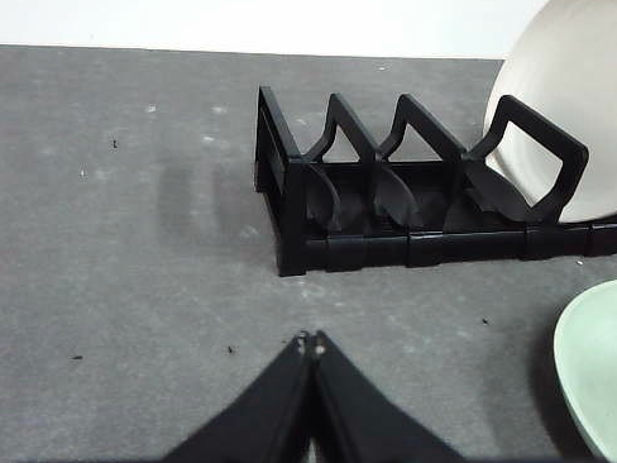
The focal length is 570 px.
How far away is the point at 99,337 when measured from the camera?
28.8cm

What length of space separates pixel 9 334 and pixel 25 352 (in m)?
0.016

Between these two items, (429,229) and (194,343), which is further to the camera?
(429,229)

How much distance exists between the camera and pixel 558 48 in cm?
44.5

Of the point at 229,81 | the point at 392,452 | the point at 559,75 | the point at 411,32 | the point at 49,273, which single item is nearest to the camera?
the point at 392,452

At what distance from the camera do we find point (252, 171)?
0.456 meters

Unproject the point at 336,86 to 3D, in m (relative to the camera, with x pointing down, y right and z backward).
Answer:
(-0.163, 0.032, -0.646)

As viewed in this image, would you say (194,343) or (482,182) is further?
(482,182)

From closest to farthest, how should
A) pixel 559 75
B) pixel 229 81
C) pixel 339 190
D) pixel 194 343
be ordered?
pixel 194 343 → pixel 339 190 → pixel 559 75 → pixel 229 81

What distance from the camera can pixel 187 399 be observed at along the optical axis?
10.30 inches

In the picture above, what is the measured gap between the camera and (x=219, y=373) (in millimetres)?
276

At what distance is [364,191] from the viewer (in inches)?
15.26

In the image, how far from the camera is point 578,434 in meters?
0.266

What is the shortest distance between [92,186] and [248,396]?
349 mm

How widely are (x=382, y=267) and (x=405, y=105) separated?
12.7cm

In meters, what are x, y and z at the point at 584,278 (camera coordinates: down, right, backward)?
(0.031, 0.179, -0.373)

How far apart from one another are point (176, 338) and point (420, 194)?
0.221 m

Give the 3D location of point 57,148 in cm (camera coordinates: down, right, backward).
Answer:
(-6.5, -19.7, -45.4)

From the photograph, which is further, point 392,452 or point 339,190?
point 339,190

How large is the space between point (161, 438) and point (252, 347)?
2.61 inches

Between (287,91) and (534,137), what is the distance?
29.5 centimetres

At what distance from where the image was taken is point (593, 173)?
15.35 inches

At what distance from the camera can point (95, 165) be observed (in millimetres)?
438
